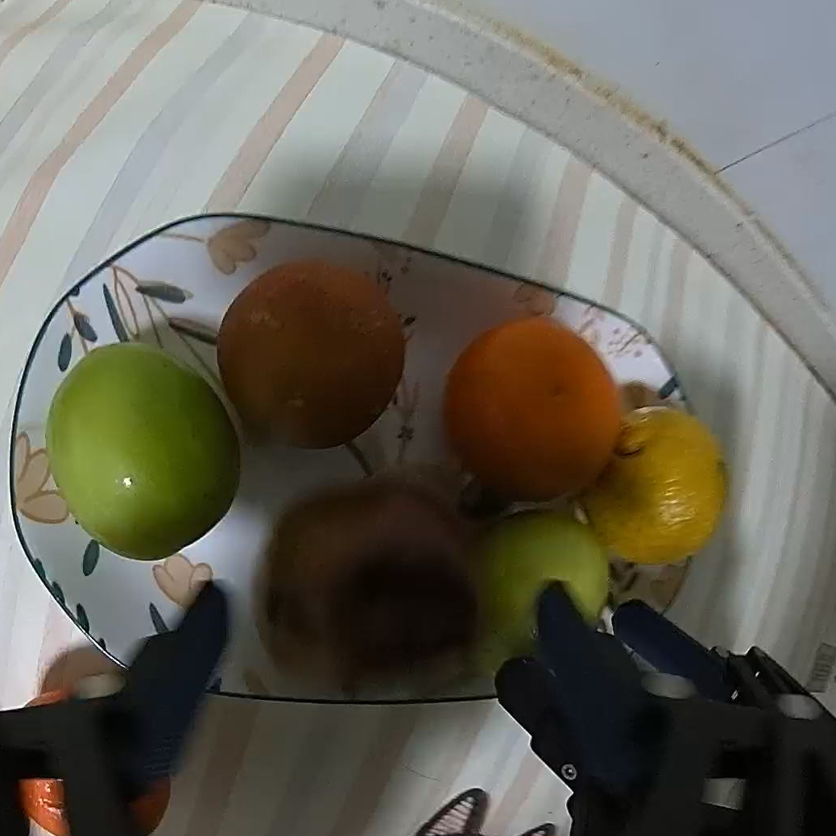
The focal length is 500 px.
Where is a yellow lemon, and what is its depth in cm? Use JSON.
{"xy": [659, 486], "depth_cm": 15.2}
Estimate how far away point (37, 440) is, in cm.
13.2
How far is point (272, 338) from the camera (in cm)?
12.2
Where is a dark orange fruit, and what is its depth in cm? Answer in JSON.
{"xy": [312, 353], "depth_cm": 12.3}
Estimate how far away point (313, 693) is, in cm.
15.3
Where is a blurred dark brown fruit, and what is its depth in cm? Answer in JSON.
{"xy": [369, 587], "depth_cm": 11.3}
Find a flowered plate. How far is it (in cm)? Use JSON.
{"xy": [111, 293], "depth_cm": 14.1}
